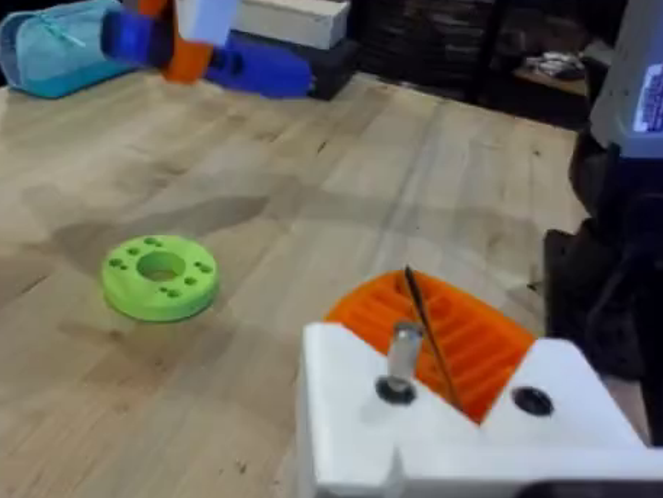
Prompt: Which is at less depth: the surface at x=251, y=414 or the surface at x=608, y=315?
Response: the surface at x=251, y=414

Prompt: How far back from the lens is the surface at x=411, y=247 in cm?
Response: 52.5 centimetres

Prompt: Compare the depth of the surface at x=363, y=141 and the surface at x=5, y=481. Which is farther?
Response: the surface at x=363, y=141

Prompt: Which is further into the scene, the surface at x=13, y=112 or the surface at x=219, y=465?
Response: the surface at x=13, y=112

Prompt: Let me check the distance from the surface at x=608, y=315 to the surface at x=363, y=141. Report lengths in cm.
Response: 38.4 centimetres

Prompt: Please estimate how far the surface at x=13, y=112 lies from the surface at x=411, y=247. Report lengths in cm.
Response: 50.1 centimetres

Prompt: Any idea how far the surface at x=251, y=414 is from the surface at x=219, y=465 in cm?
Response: 4.0 centimetres

